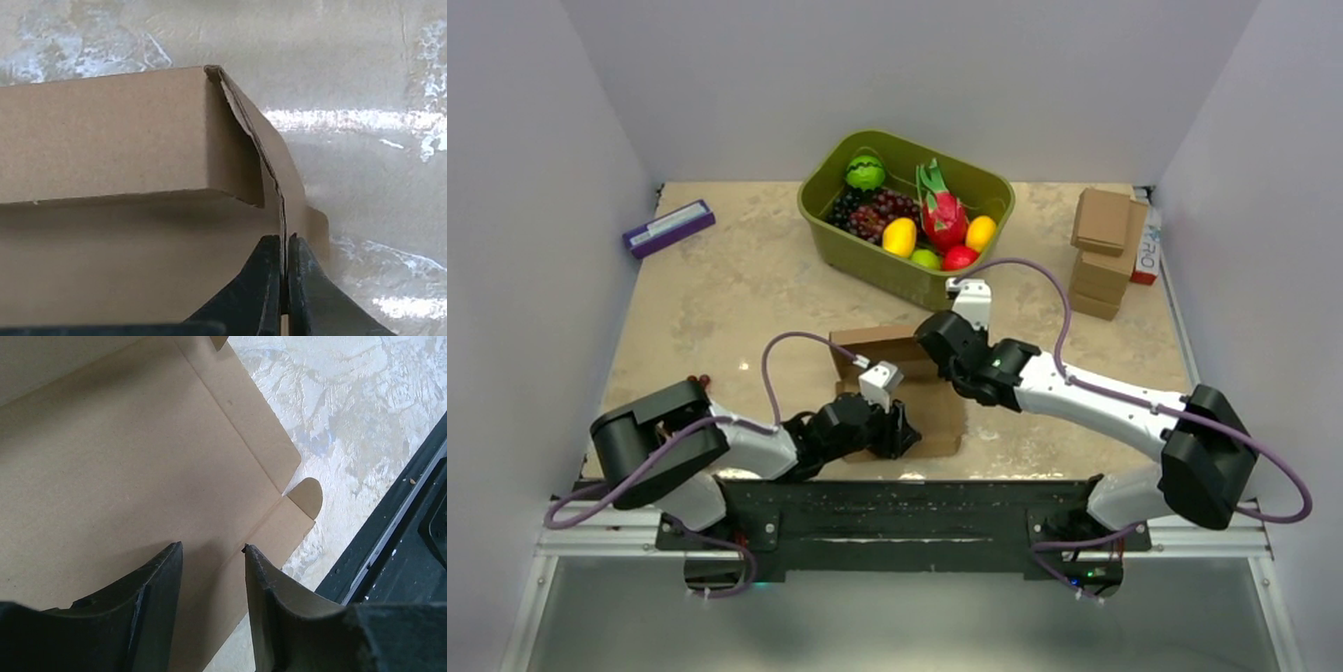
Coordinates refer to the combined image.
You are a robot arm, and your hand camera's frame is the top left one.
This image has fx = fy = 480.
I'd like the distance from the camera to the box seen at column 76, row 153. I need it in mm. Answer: Around 116 mm.
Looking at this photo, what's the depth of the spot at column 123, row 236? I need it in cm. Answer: Roughly 25.3 cm from the viewpoint.
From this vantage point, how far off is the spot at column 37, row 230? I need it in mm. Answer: That's 260 mm.
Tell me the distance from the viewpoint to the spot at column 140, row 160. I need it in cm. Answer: 11.3 cm from the camera.
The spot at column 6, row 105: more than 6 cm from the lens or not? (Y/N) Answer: Y.
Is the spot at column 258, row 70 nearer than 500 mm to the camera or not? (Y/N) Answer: Y.
